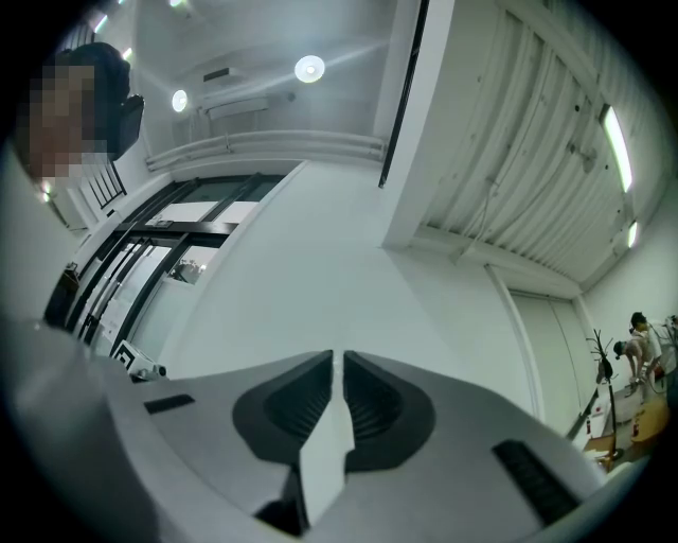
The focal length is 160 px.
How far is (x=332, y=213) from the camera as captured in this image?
138.2 cm

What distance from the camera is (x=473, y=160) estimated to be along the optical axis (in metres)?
0.787

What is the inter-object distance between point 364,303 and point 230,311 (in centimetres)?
71.5

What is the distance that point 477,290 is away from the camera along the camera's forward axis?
103.7 centimetres

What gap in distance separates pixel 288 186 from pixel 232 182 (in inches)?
77.94

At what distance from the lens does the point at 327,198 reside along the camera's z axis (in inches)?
61.76

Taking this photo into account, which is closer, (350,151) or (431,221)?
(431,221)

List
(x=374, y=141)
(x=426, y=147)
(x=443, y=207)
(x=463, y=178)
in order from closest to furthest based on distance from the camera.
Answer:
(x=426, y=147) < (x=463, y=178) < (x=443, y=207) < (x=374, y=141)

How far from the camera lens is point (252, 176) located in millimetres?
2525

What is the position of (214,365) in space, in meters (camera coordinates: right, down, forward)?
(-0.564, 0.424, 0.549)

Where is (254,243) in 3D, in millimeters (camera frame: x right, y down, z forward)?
(-599, -198, 1045)

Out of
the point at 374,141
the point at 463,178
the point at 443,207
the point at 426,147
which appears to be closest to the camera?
the point at 426,147

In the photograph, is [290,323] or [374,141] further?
[374,141]

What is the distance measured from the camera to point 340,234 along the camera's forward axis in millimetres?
1199

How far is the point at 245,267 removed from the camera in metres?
0.902

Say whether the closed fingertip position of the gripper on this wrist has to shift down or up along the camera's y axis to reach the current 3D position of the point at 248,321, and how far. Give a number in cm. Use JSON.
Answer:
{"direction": "down", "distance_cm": 19.5}

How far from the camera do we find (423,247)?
1.185m

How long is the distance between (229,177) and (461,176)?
3814 millimetres

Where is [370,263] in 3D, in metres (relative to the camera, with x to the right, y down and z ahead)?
(0.203, -0.052, 1.041)

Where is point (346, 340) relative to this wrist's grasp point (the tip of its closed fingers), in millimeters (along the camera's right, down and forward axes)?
(42, 274, 607)

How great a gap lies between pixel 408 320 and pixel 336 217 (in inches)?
39.24

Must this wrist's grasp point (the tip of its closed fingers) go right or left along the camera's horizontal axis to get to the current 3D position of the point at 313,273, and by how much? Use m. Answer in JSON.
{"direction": "left", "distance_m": 0.150}

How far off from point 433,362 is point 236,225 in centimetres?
199.2

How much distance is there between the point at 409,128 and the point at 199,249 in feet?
7.039

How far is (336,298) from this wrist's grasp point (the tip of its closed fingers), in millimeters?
747

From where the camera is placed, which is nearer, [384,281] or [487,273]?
[384,281]

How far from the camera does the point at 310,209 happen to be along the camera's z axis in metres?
1.399
